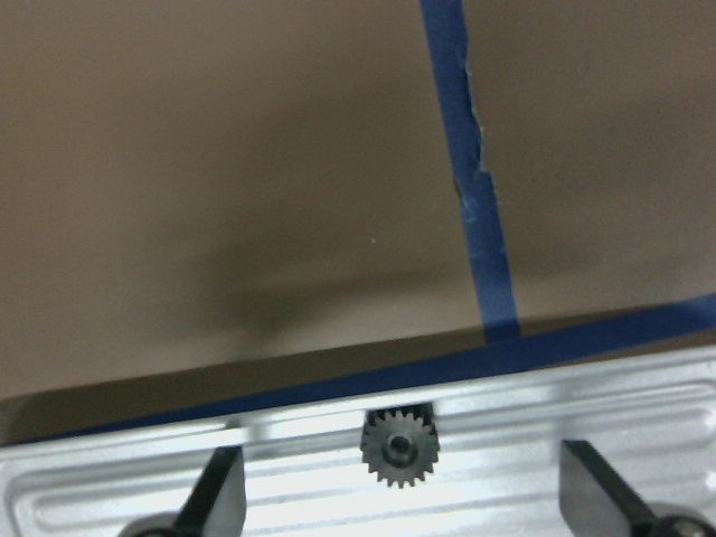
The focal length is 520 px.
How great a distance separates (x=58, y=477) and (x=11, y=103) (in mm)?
111

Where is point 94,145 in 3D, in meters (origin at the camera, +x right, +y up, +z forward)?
(-0.073, 0.034, 0.142)

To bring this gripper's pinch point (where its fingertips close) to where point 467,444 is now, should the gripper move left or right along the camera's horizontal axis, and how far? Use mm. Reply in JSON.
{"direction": "right", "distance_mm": 20}

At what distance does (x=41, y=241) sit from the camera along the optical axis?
148mm

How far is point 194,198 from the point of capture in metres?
0.14

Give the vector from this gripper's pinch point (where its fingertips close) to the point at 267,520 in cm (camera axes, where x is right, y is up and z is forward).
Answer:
(-4.0, -2.0, 0.0)

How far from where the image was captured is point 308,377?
0.15m

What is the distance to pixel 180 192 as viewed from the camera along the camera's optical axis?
0.14 meters

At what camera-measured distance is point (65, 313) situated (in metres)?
0.15

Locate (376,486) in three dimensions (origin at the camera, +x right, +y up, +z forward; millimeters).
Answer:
(5, -66, 157)

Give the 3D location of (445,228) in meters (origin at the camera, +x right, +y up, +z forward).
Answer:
(0.023, 0.011, 0.143)

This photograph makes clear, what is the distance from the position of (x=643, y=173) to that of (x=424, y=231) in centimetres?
6.0

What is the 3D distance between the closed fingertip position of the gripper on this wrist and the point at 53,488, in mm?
107

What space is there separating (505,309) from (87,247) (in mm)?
120

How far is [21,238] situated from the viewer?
14.8cm

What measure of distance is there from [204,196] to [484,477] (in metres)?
0.12

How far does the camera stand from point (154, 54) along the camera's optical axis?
5.40 inches

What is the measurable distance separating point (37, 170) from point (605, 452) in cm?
18.1

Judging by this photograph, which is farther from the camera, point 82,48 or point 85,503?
point 85,503

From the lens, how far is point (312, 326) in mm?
150

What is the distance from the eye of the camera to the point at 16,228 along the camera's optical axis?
0.15 meters

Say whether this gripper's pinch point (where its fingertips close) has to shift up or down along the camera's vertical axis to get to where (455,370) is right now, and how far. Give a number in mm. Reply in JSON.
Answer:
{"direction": "up", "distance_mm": 28}

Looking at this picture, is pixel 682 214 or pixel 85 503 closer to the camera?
pixel 682 214

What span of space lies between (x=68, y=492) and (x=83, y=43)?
0.435 ft
